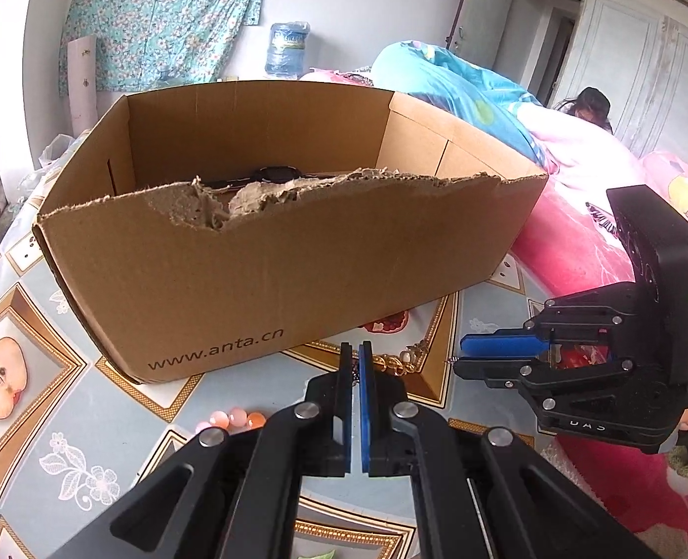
[INFO] pixel 319,269 depth value: 13.7 cm
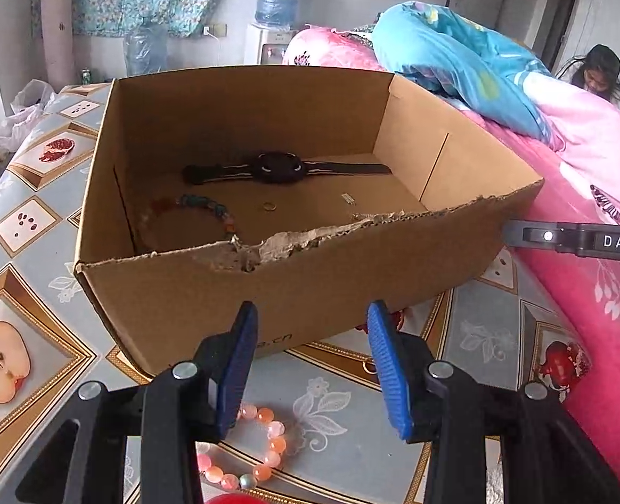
[INFO] pixel 385,330 depth value: 10.2 cm
